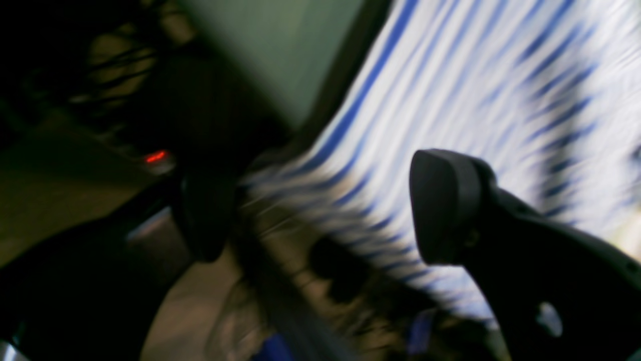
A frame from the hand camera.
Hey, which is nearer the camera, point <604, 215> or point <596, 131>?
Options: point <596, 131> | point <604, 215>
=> point <596, 131>
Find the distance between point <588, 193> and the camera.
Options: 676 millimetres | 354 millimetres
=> 354 millimetres
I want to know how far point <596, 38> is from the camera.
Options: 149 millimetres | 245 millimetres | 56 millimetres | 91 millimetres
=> 245 millimetres
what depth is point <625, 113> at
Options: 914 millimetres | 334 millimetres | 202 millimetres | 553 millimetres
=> 334 millimetres
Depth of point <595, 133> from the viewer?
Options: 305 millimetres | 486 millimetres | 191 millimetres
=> 305 millimetres
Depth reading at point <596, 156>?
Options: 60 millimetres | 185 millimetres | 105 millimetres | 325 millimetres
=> 325 millimetres
